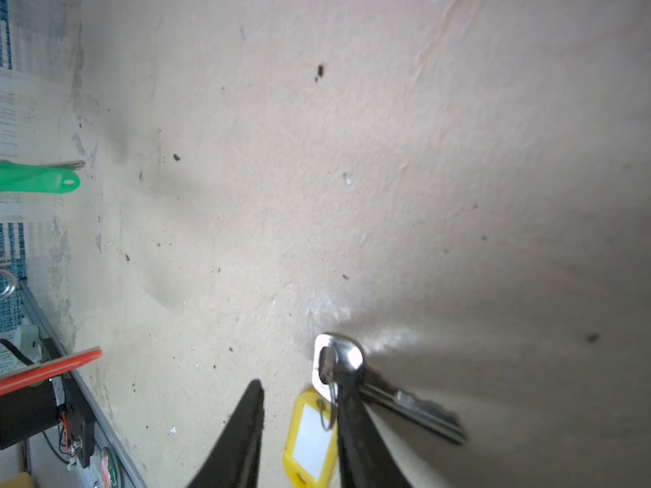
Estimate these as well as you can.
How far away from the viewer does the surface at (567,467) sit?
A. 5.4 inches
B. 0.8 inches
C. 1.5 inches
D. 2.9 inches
D.

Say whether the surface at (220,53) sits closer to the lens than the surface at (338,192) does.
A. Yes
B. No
B.

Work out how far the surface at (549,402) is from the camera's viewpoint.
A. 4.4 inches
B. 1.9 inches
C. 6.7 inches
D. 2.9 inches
D.

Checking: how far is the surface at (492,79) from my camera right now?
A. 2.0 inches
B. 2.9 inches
B.

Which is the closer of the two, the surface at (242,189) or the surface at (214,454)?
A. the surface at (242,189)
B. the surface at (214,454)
B.

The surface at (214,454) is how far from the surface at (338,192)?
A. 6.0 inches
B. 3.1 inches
B.

